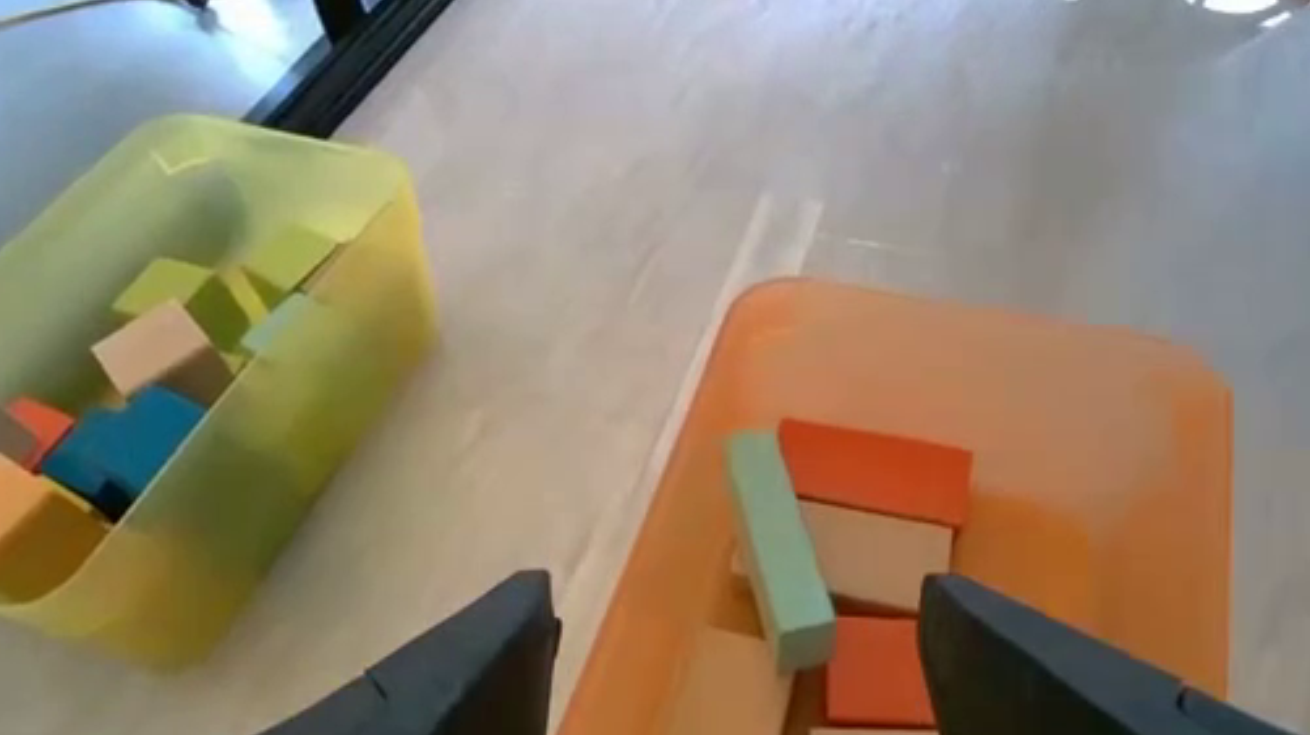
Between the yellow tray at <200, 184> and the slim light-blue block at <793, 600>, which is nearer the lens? The slim light-blue block.
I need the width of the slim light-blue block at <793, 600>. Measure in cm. About 2 centimetres.
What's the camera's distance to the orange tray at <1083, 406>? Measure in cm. About 24 centimetres.
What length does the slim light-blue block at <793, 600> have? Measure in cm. About 7 centimetres.
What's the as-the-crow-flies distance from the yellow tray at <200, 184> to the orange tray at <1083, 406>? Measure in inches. About 13 inches.
